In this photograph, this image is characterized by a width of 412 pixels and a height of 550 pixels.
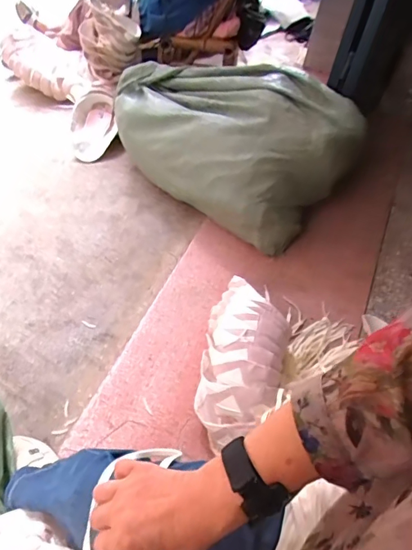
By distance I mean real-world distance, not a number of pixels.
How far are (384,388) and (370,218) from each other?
1281 millimetres

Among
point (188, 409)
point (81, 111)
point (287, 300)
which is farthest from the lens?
point (81, 111)

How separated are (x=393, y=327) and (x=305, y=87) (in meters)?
0.98

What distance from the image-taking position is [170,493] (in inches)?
14.19

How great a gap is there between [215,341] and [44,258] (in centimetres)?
58.6

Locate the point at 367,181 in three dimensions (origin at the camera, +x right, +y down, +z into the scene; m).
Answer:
(0.513, -0.298, 1.403)

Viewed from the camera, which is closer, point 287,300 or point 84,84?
point 287,300

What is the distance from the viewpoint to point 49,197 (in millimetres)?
1380

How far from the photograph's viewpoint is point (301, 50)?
219.0cm

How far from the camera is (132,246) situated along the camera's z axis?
4.142ft

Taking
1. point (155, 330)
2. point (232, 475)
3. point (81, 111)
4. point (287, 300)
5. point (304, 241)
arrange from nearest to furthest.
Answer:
1. point (232, 475)
2. point (155, 330)
3. point (287, 300)
4. point (304, 241)
5. point (81, 111)

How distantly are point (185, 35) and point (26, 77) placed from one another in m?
0.64

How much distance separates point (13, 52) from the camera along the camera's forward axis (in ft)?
5.36

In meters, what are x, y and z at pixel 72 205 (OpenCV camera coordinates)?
(-0.422, -0.221, 1.377)

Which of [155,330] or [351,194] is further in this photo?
[351,194]

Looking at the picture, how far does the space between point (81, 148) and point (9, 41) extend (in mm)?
565

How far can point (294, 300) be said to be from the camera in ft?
3.87

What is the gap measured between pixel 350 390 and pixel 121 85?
127.1cm

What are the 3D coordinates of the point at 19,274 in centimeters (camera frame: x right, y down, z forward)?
(-50.5, -0.2, 118.1)

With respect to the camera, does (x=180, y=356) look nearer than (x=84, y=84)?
Yes

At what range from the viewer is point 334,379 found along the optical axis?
340 mm

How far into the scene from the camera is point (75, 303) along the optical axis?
111.8 cm

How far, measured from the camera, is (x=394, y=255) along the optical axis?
4.259 feet
